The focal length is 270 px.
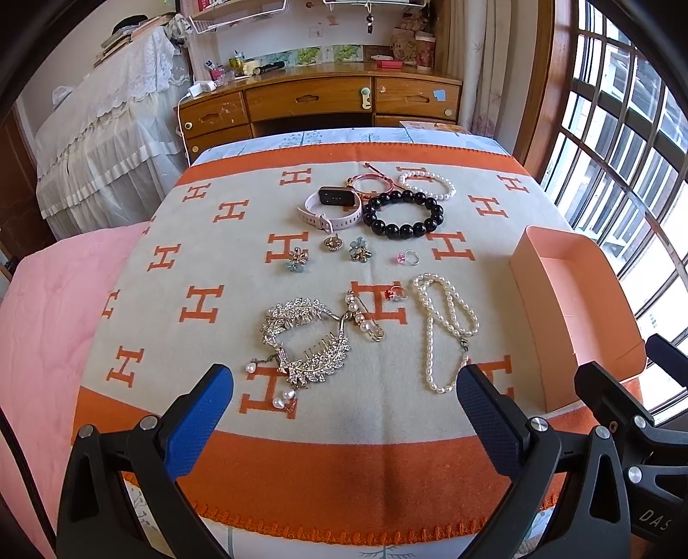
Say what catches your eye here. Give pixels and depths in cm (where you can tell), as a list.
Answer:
- wooden desk (318, 103): 81.1 cm
- pearl bracelet (426, 185)
- pearl necklace (447, 331)
- pink watch (331, 207): 31.0 cm
- pink cover (47, 323)
- black bead bracelet (402, 215)

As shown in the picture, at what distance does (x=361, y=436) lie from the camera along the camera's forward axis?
16.5 cm

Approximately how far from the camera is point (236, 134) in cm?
90.2

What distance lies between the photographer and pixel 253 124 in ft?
2.877

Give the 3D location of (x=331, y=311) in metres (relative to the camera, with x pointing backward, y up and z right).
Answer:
(-0.226, -0.017, -0.009)

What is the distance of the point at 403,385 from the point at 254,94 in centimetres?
108.3

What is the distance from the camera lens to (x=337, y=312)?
8.84 inches

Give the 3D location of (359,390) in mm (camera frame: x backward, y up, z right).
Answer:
(-185, -72, 12)

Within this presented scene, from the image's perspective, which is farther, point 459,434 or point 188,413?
point 459,434

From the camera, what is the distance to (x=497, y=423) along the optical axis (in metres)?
0.069

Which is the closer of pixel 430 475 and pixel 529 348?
pixel 430 475

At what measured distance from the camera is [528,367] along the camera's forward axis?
180 millimetres

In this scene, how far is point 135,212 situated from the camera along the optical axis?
1.064 meters

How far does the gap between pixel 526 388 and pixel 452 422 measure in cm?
7.4

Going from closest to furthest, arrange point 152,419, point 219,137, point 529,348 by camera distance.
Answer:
point 152,419, point 529,348, point 219,137

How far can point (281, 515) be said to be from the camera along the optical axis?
0.132m

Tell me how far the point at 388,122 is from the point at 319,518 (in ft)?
3.631

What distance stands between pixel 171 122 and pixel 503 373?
1429 millimetres
